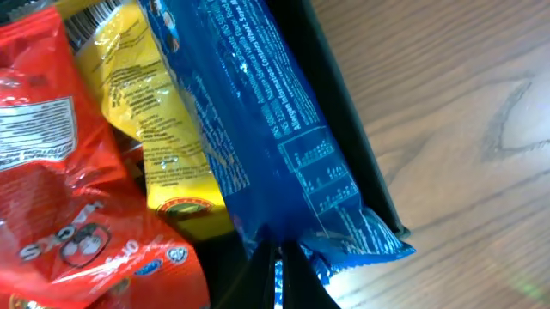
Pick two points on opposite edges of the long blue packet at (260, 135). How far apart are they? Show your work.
Physical span: about 4.2 cm
Edge pixels: (210, 166), (317, 102)
Span in pixels = sqrt((317 - 210)^2 + (166 - 102)^2) = 125 px
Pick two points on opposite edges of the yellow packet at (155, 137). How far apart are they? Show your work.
Physical span: about 11.5 cm
Edge pixels: (103, 24), (202, 239)
Span in pixels = sqrt((202 - 103)^2 + (239 - 24)^2) = 237 px
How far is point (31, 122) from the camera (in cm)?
10.8
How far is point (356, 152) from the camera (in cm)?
10.5
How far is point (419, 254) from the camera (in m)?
0.202
